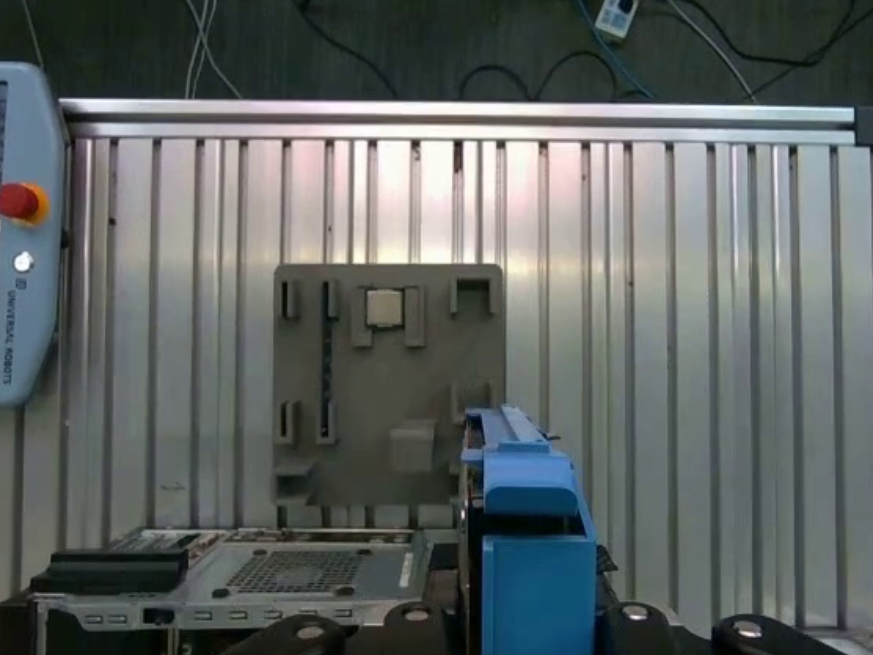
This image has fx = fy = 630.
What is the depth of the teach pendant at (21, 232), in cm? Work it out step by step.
Real size ≈ 29.5 cm
Endpoints: (21, 63), (21, 404)
Size in pixels = 404 − 63 = 341 px
Depth = focal length × real size ÷ size in pixels = 630 × 29.5 ÷ 341 = 54.5 cm
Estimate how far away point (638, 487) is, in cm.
57.5
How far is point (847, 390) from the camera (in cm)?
58.4
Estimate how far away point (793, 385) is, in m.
0.58
